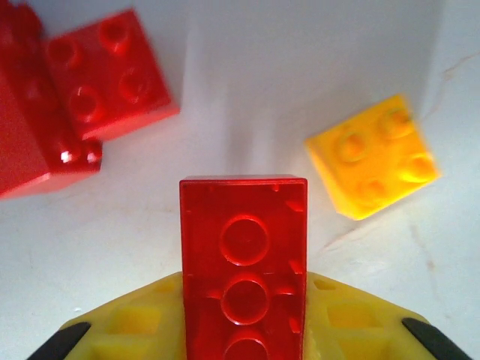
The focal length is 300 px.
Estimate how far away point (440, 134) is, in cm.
11.4
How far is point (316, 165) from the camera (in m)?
0.110
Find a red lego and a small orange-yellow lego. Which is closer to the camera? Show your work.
Red lego: at (244, 224), depth ~ 6.5 cm
Small orange-yellow lego: at (372, 159), depth ~ 9.3 cm
Compare the depths: 6.5 < 9.3
Closer to the camera: red lego
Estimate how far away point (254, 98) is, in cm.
11.1
